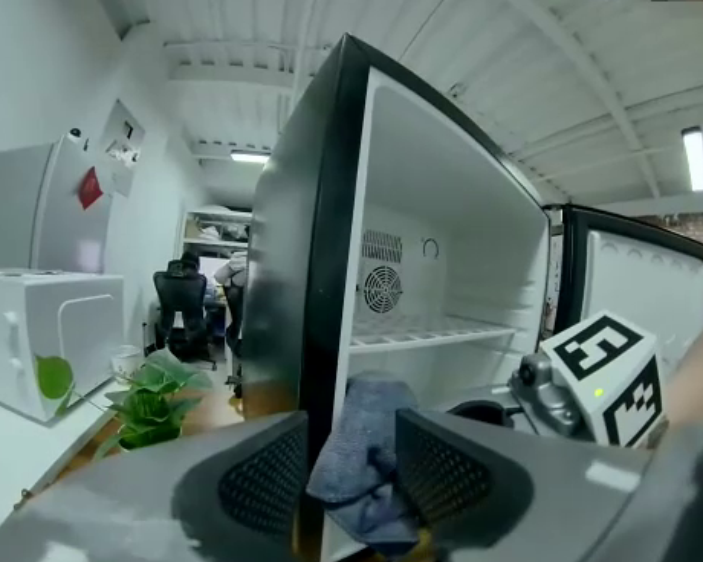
How far is it from the surface at x=184, y=121 over to the surface at x=489, y=332? -> about 384.1 cm
Say the depth of the surface at x=489, y=332. -> about 29.7 cm
Is the surface at x=149, y=322 at a shallower depth than the surface at x=228, y=445? Answer yes or no. -> no
is the surface at x=486, y=432 nearer to camera compared to the surface at x=537, y=295
Answer yes or no. -> yes
what is distance of the surface at x=474, y=381 to the camera -> about 39.4 cm
From where this photo was taken, how far away is the surface at x=184, y=121? -> about 232.8 cm
distance the surface at x=486, y=432 and the surface at x=537, y=295 -> about 37.6 cm
